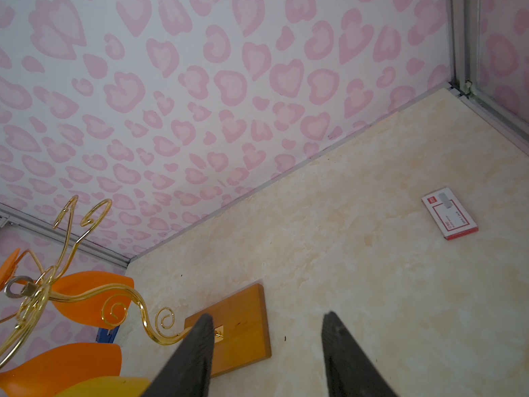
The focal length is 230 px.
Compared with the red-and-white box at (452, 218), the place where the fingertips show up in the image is lower.
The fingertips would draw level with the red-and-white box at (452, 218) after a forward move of 0.220 m.
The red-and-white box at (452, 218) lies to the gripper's right.
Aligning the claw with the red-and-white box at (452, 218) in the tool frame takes 0.271 m right and 0.085 m down.
